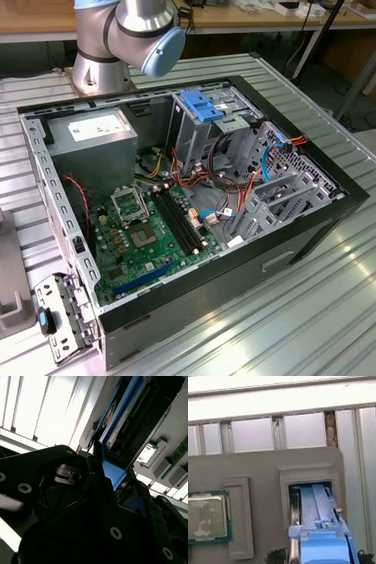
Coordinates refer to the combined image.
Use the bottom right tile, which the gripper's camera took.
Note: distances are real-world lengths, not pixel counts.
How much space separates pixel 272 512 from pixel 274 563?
126mm

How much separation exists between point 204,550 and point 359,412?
15.5 centimetres

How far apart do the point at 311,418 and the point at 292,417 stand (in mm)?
15

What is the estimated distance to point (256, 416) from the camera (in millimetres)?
275

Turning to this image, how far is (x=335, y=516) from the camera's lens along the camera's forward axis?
182 mm

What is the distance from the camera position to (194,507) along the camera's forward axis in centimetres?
26.5

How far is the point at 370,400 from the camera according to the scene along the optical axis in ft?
0.890

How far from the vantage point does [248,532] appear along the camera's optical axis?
0.879ft

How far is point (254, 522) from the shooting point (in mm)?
275

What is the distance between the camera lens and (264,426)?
0.904 feet

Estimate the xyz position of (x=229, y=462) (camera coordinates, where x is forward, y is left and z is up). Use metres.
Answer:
(0.272, 0.038, 0.005)

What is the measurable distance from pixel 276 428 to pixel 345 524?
4.95 inches

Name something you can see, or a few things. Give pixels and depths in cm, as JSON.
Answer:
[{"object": "processor", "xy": [204, 517], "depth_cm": 26.6}, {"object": "disk", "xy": [316, 500], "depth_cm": 20.7}]

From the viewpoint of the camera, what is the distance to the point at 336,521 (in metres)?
0.176

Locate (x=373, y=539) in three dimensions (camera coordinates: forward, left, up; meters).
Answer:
(0.286, -0.071, -0.053)
